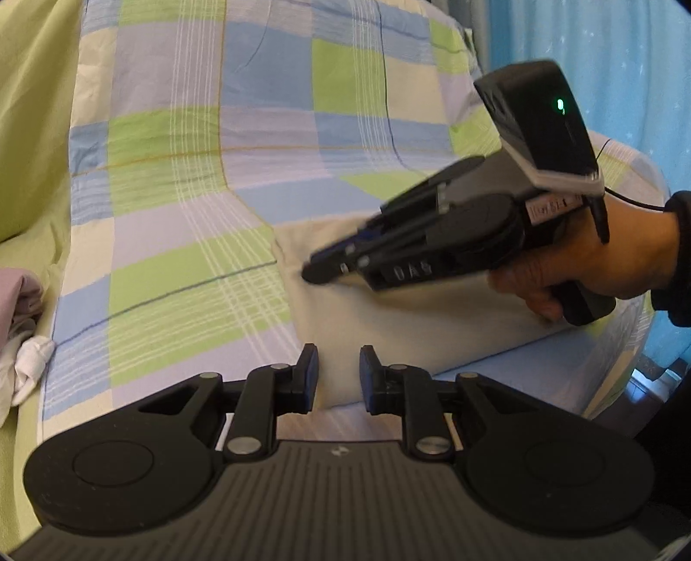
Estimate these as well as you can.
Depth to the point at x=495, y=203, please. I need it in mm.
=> The depth is 144 mm.
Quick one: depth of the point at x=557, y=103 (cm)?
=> Around 9.8 cm.
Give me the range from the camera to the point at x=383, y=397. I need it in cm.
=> Estimated at 10.0 cm.
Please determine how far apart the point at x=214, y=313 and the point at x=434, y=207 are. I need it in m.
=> The distance is about 0.168 m.
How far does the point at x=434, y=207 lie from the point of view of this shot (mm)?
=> 211 mm, roughly.
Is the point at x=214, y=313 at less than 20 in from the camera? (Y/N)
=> Y
